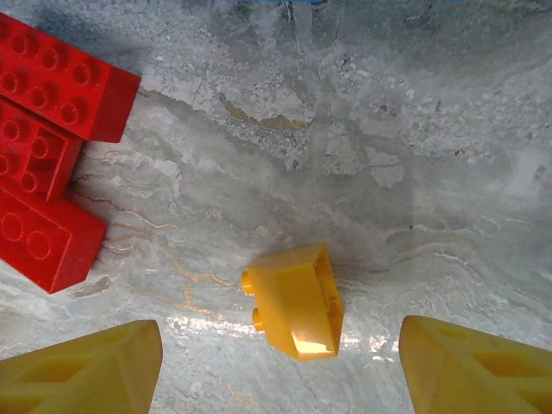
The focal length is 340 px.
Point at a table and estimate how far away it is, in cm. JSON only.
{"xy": [388, 129], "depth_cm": 12.4}
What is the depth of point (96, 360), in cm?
6.8
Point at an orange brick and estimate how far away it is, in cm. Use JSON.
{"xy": [297, 302], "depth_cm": 10.7}
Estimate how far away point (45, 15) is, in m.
0.16
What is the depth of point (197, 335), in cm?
15.4
